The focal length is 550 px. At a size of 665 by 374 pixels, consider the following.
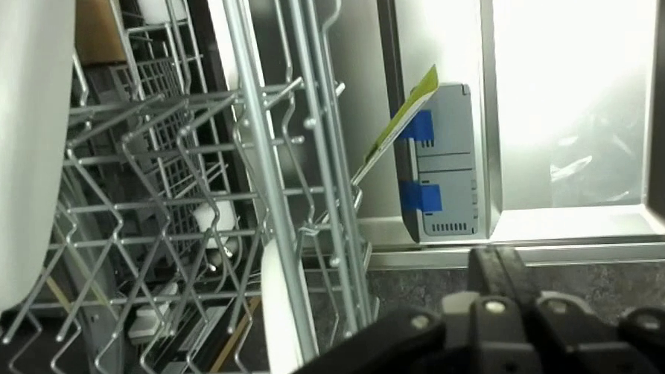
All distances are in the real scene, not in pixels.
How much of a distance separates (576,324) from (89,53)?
0.582 metres

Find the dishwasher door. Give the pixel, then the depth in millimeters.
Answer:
(573, 59), 647 millimeters

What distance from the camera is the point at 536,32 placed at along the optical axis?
64.7 centimetres

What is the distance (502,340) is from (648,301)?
3.277 ft

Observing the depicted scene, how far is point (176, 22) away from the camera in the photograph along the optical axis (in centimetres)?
63.5

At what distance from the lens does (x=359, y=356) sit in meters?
0.106

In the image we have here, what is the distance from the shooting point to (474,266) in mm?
152

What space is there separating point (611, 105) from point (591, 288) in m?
0.428

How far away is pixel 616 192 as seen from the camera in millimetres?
686

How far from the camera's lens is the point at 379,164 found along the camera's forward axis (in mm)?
758

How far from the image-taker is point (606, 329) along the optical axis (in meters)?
0.114

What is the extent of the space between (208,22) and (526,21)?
39.1 centimetres

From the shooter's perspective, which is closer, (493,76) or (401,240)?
(493,76)

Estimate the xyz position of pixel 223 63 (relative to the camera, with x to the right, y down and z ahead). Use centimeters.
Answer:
(-13.7, -15.6, 72.1)

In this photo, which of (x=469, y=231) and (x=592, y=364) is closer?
(x=592, y=364)

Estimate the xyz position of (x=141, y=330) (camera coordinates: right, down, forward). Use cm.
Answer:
(-23.7, 18.1, 70.4)

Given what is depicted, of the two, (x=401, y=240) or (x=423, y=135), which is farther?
(x=401, y=240)

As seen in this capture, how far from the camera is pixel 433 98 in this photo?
67.7 cm
